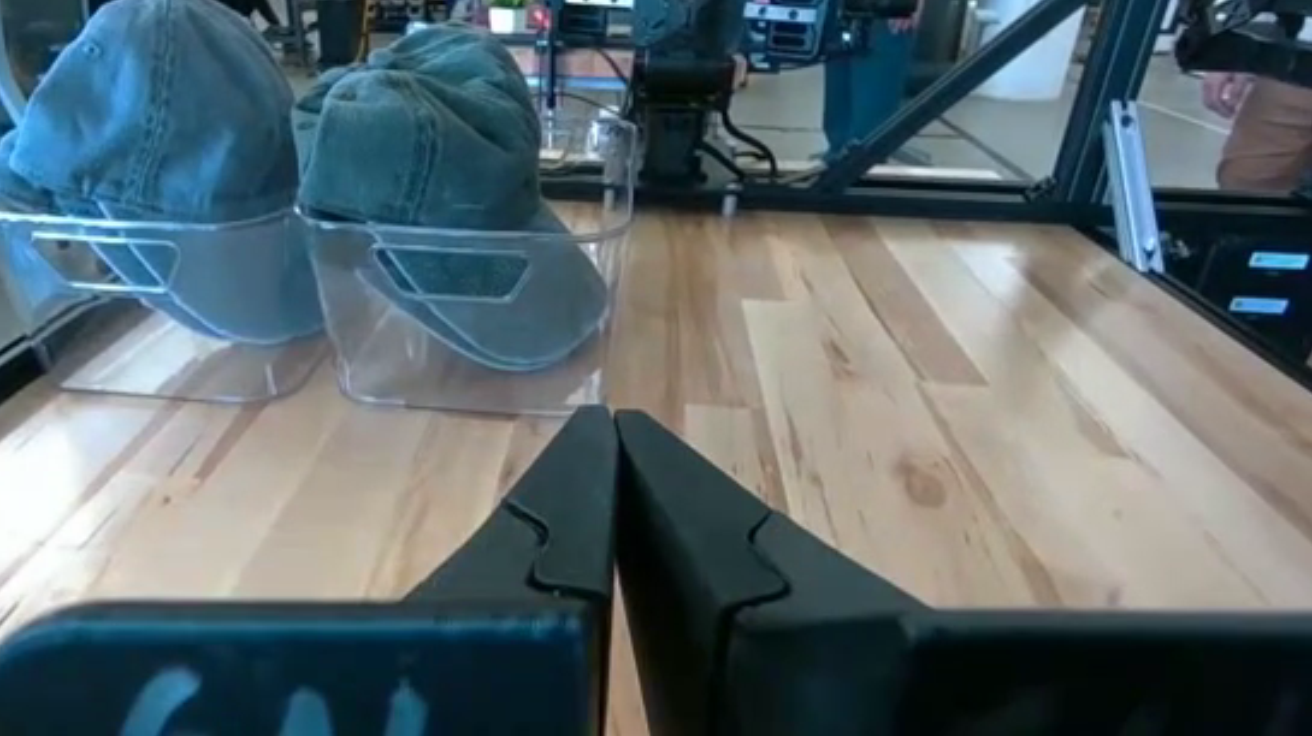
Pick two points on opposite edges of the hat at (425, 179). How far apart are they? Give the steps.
Real size ≈ 18.5 cm
Edge pixels: (375, 52), (499, 368)
Size in the image = √((499 − 375)² + (368 − 52)²) = 339 px
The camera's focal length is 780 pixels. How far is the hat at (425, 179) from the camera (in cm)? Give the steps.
Distance = focal length × real size / size in the image = 780 × 18.5 / 339 = 42.6 cm
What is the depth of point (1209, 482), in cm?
35.7
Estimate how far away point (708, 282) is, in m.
0.537
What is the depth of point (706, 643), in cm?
6.3
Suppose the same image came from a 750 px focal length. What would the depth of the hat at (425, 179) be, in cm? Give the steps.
Distance = focal length × real size / size in the image = 750 × 18.5 / 339 = 40.9 cm
